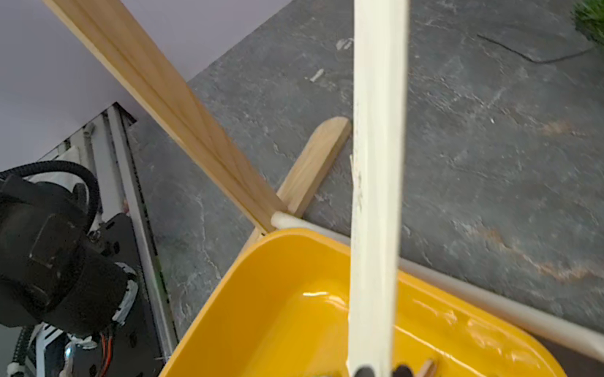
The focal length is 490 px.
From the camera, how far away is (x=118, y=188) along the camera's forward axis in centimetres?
61.3

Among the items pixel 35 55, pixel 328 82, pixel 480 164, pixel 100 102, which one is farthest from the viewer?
pixel 100 102

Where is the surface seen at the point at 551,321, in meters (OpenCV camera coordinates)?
(0.152, 0.074, 0.290)

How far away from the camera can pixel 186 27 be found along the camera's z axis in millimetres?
681

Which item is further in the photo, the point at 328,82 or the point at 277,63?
the point at 277,63

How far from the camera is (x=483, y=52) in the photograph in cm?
44.1

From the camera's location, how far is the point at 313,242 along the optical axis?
0.349 m

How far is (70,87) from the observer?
69.3cm

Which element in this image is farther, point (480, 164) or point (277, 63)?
point (277, 63)

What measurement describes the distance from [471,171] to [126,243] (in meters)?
0.350

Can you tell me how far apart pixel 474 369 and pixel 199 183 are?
0.337 metres

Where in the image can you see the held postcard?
[382,73]

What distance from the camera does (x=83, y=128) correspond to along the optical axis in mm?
727

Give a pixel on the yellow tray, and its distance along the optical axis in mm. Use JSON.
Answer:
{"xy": [196, 360], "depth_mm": 361}

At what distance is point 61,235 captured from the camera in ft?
1.359

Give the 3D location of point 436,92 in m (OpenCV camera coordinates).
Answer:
(0.129, -0.087, 0.447)

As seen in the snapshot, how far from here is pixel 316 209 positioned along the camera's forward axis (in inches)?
17.59

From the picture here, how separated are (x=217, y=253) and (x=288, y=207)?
0.081 meters

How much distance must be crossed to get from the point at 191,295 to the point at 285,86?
23.0cm
